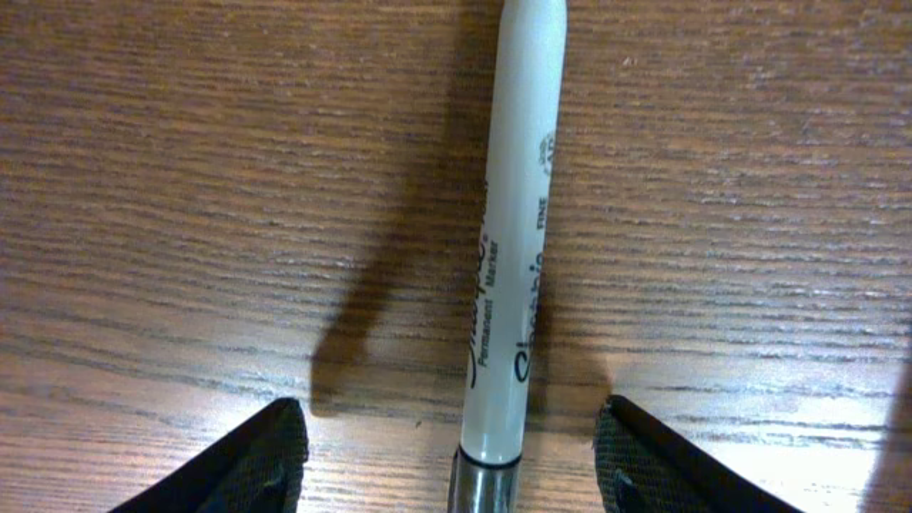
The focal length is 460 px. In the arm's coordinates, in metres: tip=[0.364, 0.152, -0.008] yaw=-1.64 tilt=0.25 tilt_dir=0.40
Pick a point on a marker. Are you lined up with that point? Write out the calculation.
Marker: pixel (530, 27)
Where the gripper would land: (452, 421)
Error right in the picture ≈ 0.012 m
Error up in the picture ≈ 0.074 m
Picture right, in the arm's axes = (cos(yaw), sin(yaw)) = (cos(-1.64), sin(-1.64)) = (-0.069, -0.998)
Picture up, in the arm's axes = (-sin(yaw), cos(yaw)) = (0.998, -0.069)
Move = error right × picture right + error up × picture up = 0.012 × (-0.069, -0.998) + 0.074 × (0.998, -0.069) = (0.073, -0.017) m
Target = tip + move = (0.364, 0.152) + (0.073, -0.017) = (0.437, 0.135) m
Length of the move = √(0.073² + (-0.017)²) = 0.075 m
Lined up (within 0.02 m)? 0.075 ≥ 0.02, so no
